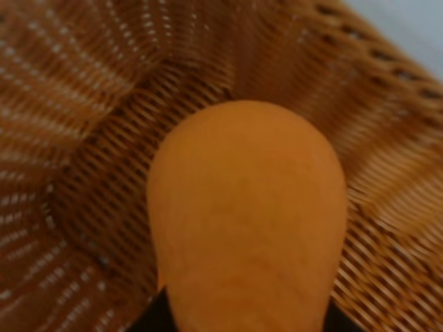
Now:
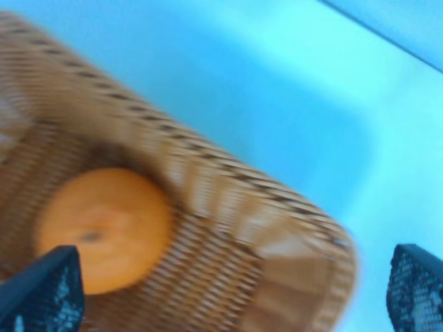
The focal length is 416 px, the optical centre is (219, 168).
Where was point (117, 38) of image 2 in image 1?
out of view
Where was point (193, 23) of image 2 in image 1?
out of view
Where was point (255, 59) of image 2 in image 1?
out of view
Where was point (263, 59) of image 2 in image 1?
out of view
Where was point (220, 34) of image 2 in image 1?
out of view
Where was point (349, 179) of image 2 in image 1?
out of view
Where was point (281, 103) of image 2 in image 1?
out of view
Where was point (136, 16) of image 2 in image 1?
out of view
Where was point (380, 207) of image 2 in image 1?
out of view
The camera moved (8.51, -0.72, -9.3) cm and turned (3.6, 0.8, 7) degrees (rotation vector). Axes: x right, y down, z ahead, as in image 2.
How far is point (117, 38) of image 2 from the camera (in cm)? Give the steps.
Match in image 1: out of view, so can't triangulate
Depth: about 35.0 cm
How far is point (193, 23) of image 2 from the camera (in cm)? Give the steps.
Match in image 1: out of view, so can't triangulate
Depth: about 35.0 cm
